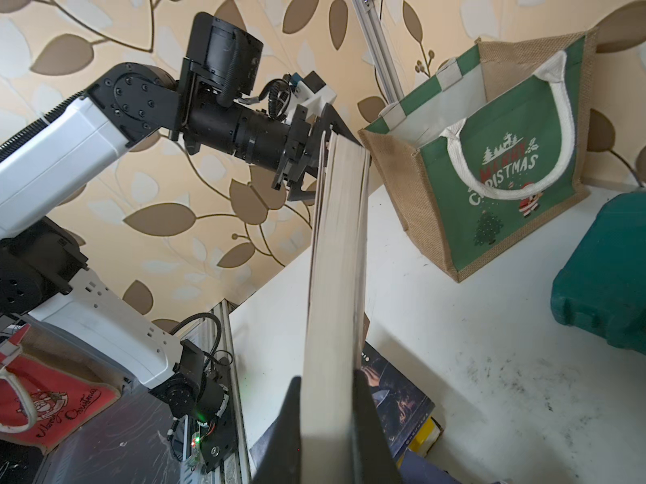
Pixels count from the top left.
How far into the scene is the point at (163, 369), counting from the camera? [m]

0.440

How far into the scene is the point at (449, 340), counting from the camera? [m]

0.412

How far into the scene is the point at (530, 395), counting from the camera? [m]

0.324

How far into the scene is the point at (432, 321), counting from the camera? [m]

0.446

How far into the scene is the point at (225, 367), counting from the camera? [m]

0.608

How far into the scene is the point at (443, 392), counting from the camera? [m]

0.370

